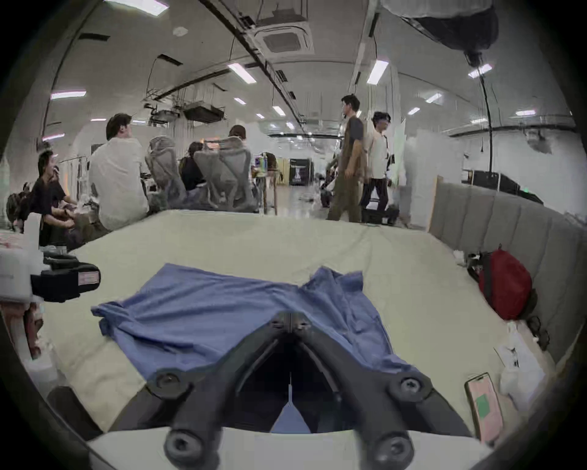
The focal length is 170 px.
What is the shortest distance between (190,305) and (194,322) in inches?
2.20

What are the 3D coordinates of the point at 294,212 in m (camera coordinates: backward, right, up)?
(-3.290, 0.013, 0.427)

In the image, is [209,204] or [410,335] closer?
[410,335]

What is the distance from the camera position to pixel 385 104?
13.546 feet

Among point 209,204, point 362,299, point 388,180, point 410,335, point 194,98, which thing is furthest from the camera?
point 194,98

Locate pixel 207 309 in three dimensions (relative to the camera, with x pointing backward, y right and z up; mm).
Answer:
(-316, -182, -156)

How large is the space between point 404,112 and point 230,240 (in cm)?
714.3

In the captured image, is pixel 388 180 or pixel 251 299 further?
pixel 388 180

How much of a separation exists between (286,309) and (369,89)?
6.818 metres

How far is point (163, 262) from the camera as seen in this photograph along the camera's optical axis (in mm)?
473

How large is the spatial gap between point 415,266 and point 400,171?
3.296 meters

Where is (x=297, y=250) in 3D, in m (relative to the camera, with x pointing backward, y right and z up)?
(-0.631, 0.015, -0.056)

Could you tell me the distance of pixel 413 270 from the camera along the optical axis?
0.508 m

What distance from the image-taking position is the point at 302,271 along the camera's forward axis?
50.1 cm

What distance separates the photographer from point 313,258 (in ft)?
1.900

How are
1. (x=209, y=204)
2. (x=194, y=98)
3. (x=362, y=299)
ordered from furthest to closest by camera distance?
1. (x=194, y=98)
2. (x=209, y=204)
3. (x=362, y=299)

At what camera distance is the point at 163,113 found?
439.2 centimetres

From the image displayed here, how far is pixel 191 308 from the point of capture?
30.9 cm

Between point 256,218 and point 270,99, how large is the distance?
718.8cm

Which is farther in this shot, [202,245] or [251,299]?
[202,245]

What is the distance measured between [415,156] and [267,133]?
248.56 inches

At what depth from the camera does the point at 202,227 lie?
820 millimetres

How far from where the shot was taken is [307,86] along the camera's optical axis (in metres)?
5.274
